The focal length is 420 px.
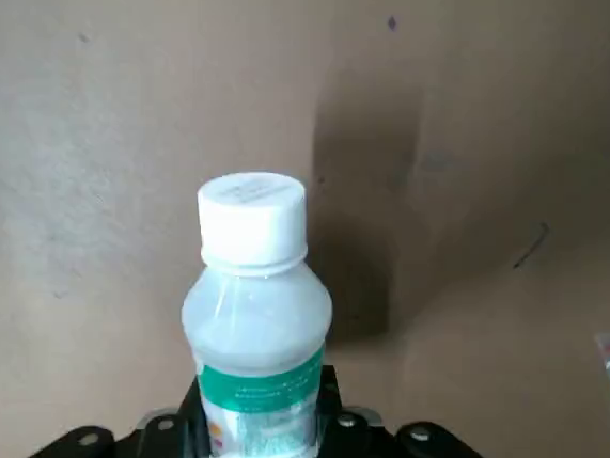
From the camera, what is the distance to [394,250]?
16.3 centimetres

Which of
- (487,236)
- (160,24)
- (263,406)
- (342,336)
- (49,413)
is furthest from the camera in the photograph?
(49,413)

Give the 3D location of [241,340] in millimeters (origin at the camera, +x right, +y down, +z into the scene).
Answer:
(-16, 28, 102)

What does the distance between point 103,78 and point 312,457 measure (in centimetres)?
14.5

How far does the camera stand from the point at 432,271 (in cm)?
16.6

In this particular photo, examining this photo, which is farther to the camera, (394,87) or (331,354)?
(331,354)

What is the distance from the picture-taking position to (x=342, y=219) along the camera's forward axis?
15.9 centimetres

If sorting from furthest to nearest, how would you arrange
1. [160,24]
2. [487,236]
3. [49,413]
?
[49,413], [487,236], [160,24]

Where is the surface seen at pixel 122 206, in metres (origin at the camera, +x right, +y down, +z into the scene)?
(-0.072, -0.009, 0.161)

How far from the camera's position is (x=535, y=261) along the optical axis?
162mm

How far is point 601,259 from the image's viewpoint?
0.160 metres

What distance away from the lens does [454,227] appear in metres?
0.158

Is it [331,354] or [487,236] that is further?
[331,354]

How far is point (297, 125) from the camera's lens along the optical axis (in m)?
0.146

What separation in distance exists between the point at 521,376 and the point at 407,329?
5.7 centimetres

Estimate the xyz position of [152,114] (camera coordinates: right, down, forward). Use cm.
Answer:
(-5.5, -4.1, 14.7)

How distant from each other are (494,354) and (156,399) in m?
0.161

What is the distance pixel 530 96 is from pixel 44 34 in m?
0.165

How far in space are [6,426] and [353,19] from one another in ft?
0.860

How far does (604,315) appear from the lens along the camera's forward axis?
17.0 centimetres

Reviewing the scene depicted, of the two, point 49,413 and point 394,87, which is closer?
point 394,87

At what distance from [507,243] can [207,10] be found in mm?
136

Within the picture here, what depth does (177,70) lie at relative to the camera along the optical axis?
0.463 ft
